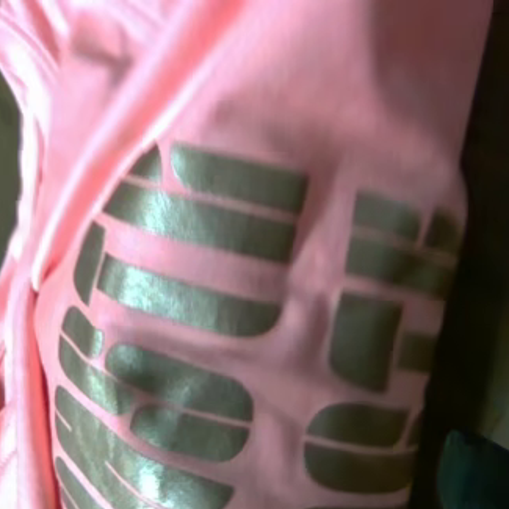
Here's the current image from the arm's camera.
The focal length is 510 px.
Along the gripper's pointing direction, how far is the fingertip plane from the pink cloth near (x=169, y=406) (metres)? 0.020 metres
